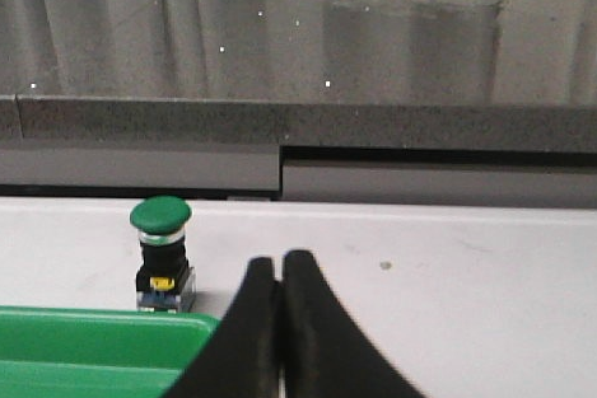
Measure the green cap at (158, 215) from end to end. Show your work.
True span ≈ 3.7 cm
Edge pixels: (130, 215), (190, 215)
Span in the image = 190 - 130 = 60 px
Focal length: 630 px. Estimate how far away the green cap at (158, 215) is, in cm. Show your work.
Distance = focal length × true span / span in the image = 630 × 3.7 / 60 = 38.9 cm
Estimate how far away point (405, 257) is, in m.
0.482
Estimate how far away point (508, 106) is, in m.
0.508
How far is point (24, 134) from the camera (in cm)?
54.5
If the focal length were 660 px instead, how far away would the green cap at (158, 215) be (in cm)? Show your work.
Distance = focal length × true span / span in the image = 660 × 3.7 / 60 = 40.7 cm
